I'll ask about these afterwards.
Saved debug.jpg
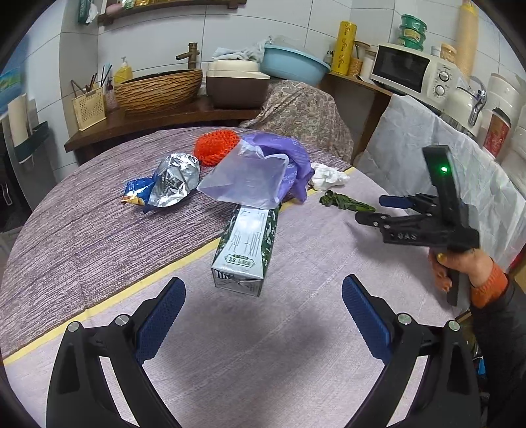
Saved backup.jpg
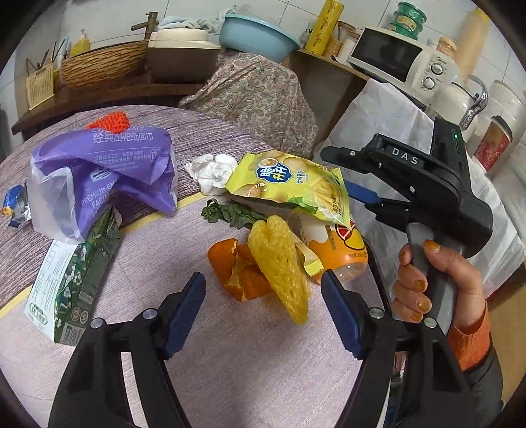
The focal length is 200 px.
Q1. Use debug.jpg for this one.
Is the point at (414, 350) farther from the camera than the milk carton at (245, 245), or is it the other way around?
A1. the milk carton at (245, 245)

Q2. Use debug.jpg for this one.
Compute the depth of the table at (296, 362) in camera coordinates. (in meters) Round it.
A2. 0.15 meters

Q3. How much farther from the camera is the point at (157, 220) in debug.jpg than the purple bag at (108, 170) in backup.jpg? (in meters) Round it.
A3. 0.13 meters

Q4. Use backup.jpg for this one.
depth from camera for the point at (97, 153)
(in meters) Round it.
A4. 0.09 meters

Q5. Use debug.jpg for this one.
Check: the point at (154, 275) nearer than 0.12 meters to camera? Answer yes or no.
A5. no

